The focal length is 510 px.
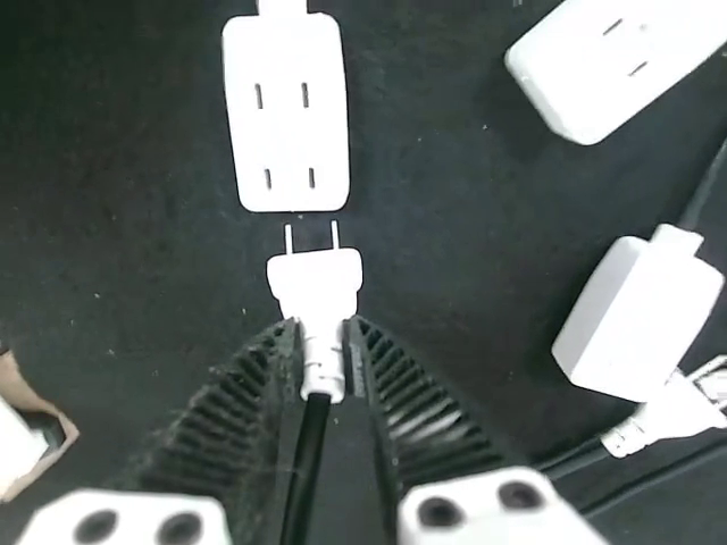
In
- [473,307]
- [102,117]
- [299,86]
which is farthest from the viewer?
[473,307]

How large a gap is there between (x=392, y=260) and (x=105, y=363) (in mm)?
114

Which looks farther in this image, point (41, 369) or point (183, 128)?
point (41, 369)

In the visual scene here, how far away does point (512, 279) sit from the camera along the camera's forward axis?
0.172 metres

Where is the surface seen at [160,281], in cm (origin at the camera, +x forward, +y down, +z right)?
(17.6, 0.5, -6.7)

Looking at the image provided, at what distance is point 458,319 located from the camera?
0.590 feet

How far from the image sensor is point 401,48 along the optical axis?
0.140 meters

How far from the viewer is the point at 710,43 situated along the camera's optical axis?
0.121 m

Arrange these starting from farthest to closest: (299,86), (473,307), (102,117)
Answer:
1. (473,307)
2. (102,117)
3. (299,86)

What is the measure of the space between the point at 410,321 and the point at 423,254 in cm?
2.6

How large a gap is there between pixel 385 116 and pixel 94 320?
0.124m

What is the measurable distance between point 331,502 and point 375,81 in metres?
0.174

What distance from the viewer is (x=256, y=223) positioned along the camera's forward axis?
6.51 inches

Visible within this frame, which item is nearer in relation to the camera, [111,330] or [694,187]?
[694,187]

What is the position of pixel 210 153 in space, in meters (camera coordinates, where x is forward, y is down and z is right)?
(0.156, -0.034, -0.044)

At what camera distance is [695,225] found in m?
0.161

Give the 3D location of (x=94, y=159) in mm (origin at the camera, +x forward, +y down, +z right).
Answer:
(158, -32, -80)

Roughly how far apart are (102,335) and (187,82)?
98mm

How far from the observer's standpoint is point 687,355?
0.604ft

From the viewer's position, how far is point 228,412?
3.83 inches

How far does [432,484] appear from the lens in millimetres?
80

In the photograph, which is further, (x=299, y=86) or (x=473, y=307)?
(x=473, y=307)

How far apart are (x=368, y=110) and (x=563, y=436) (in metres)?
0.147
